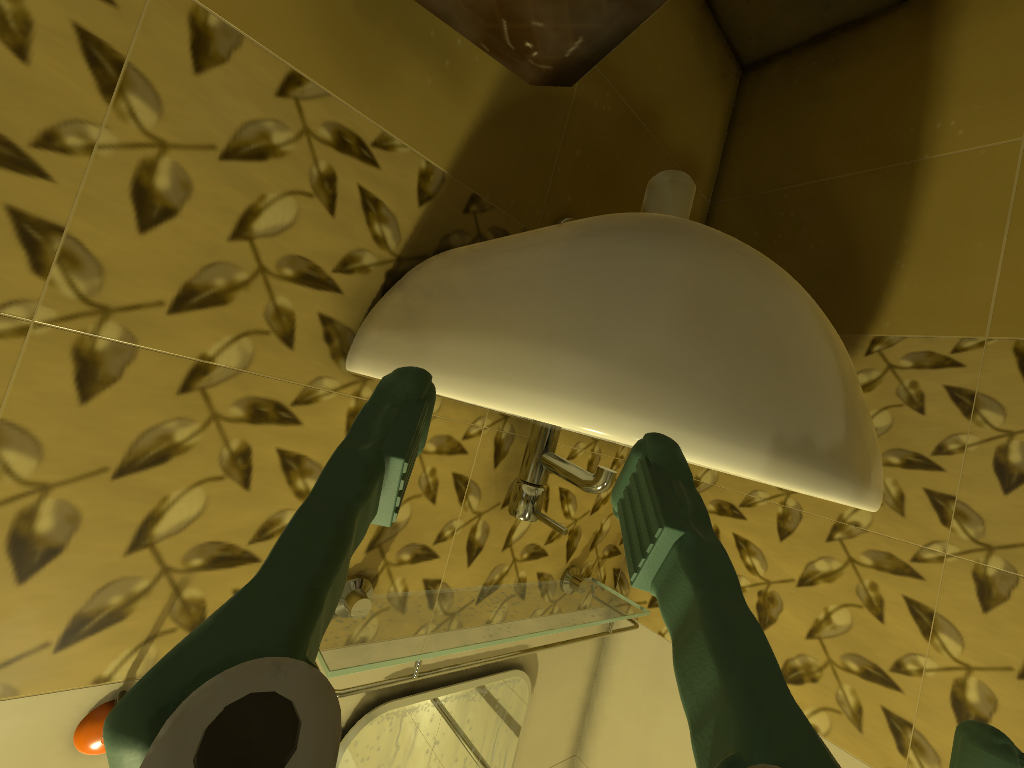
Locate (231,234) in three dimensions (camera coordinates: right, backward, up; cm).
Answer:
(-24.2, -37.0, 12.9)

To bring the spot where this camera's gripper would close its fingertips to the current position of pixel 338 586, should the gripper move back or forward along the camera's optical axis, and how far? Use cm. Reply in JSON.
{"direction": "back", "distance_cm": 6.0}

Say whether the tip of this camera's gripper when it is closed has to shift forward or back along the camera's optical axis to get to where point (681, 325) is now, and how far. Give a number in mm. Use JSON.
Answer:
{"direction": "forward", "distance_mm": 102}

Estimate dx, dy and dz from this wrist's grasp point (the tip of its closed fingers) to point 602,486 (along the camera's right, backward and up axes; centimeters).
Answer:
(9.6, -34.3, -9.6)

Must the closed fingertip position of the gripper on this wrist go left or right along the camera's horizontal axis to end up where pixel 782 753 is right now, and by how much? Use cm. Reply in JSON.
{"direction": "right", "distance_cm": 3.3}

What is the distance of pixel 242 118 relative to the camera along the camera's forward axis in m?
0.36

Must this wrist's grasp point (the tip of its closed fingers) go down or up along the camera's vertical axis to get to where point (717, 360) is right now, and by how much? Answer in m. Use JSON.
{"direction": "up", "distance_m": 0.031}

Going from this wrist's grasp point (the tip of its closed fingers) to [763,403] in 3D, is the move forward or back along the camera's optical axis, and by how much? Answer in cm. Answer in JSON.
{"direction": "forward", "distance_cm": 10.2}

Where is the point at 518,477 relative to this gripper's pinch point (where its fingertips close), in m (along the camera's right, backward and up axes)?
(0.004, -0.427, -0.104)

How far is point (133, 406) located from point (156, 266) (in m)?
0.11

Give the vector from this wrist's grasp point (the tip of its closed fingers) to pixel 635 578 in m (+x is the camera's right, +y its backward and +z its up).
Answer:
(0.026, 0.028, -0.030)

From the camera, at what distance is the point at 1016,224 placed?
54.4 cm

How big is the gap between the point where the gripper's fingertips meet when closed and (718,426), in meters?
0.13

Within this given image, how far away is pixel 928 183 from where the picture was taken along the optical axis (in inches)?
24.42

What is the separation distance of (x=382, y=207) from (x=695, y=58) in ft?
2.32

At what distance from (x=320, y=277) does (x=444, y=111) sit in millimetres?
239

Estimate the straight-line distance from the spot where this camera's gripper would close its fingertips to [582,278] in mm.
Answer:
154

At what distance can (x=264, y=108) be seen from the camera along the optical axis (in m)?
0.37

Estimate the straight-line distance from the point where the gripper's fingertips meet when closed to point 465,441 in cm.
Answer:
42.7

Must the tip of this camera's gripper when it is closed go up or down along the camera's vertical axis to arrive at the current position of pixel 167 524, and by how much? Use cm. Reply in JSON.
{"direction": "down", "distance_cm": 10.1}
